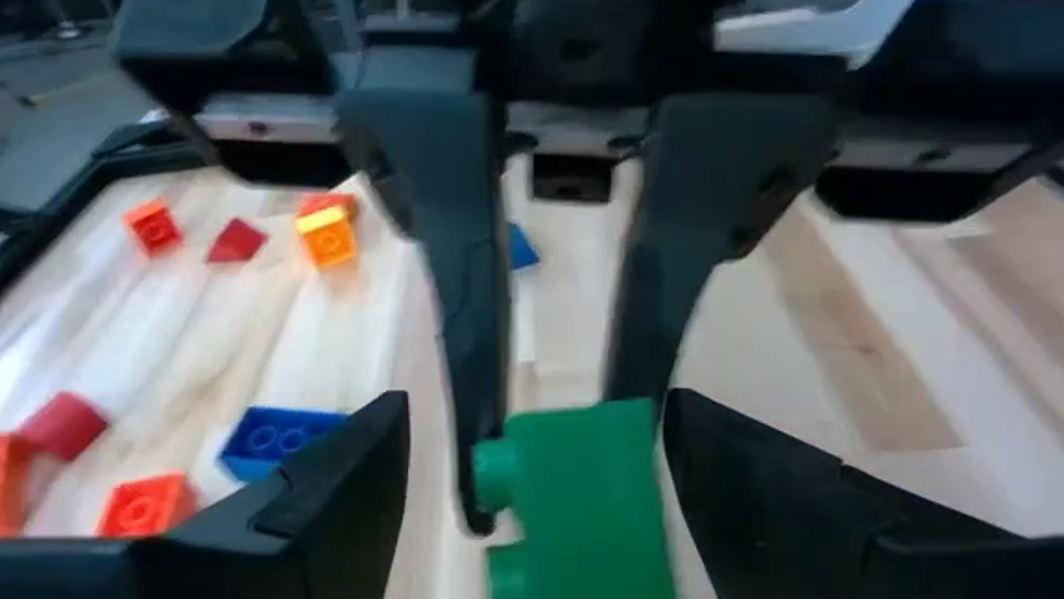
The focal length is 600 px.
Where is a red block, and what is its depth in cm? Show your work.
Location: (65, 424)
Endpoints: (42, 407), (84, 449)
Apparent size = √((84 − 42)² + (449 − 407)²) = 59 px
Physical size ≈ 3.1 cm
Depth = focal length × physical size ÷ apparent size = 600 × 3.1 ÷ 59 = 31.5 cm
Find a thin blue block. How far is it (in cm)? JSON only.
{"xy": [276, 431], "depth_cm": 28.2}
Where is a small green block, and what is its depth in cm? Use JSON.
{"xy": [579, 581], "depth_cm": 7.3}
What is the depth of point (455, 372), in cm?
10.6
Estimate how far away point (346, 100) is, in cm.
10.6
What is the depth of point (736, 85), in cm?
11.3
